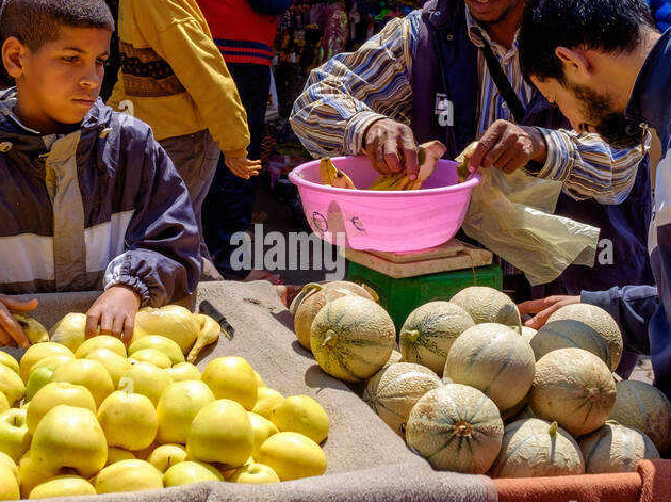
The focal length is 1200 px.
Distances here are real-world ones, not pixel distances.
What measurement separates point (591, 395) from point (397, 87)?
1699 millimetres

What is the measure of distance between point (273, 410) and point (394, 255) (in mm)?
870

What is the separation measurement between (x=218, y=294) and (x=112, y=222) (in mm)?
372

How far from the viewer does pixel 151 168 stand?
11.3 feet

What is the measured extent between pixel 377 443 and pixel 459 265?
3.12 feet

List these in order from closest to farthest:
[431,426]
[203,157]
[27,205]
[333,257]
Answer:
1. [431,426]
2. [27,205]
3. [333,257]
4. [203,157]

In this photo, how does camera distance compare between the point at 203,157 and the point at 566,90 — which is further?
the point at 203,157

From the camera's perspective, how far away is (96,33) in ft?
10.4

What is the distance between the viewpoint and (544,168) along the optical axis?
11.5ft

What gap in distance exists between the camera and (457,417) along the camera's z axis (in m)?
2.43

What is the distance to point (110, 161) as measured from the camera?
3.34 meters

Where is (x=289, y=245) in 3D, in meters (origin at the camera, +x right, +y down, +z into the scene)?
(-0.30, -0.03, 7.73)

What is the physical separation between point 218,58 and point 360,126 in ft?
8.30

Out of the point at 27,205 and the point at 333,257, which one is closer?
the point at 27,205

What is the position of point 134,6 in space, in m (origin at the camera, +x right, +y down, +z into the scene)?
(-0.97, -1.17, 5.81)

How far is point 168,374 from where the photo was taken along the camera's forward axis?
259 cm

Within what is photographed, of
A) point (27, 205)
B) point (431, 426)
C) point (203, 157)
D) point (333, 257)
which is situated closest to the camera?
point (431, 426)

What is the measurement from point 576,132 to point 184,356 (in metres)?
1.41

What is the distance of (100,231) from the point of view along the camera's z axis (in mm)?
3368

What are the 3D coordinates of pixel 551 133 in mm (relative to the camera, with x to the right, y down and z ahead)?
(622, -337, 3514)

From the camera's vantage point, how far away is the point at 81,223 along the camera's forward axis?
3330 mm

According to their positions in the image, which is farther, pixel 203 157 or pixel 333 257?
pixel 203 157

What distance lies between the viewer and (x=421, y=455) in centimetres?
246
